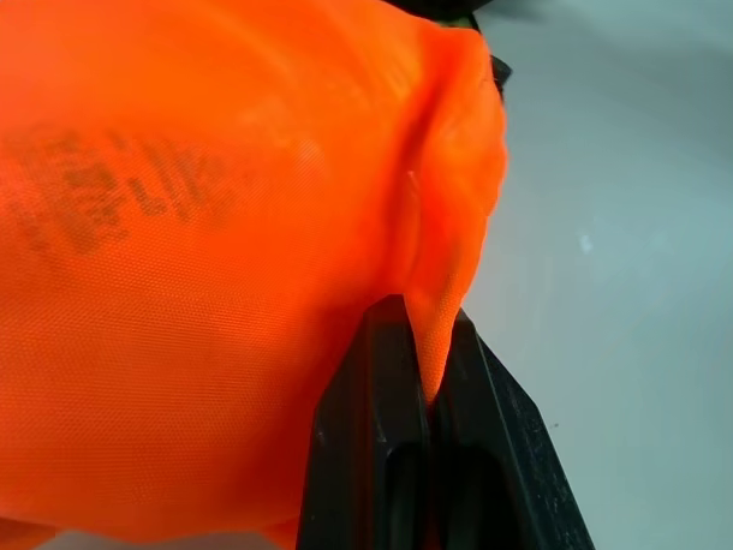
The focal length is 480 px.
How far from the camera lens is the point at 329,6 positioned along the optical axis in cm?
12.7

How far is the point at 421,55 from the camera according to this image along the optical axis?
12.7 cm

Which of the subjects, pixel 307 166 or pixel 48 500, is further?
pixel 307 166

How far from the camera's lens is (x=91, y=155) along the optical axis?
89 mm

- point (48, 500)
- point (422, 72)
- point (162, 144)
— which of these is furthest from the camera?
point (422, 72)

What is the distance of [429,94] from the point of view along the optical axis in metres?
0.121

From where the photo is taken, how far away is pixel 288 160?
4.20 inches

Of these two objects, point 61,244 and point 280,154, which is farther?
point 280,154

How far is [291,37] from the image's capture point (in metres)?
0.122

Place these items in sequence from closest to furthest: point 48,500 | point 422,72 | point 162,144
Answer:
point 48,500
point 162,144
point 422,72

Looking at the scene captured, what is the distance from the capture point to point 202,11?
119 mm

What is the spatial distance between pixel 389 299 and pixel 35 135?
74 mm

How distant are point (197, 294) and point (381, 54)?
8.1cm

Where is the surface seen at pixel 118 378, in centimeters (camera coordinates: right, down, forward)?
(-4.2, 1.7, 7.8)

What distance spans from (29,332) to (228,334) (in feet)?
0.106

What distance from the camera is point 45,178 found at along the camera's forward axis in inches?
3.38

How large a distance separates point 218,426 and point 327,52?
0.314 feet

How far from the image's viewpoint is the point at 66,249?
8.2 centimetres

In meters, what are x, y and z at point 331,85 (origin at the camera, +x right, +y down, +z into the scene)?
(-0.009, -0.048, 0.120)

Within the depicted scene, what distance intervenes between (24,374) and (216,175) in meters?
0.049

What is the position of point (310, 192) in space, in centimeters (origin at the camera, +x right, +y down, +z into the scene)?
(-1.2, -1.8, 10.6)

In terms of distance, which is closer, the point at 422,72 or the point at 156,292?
the point at 156,292

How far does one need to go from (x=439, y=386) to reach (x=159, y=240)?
0.058 meters
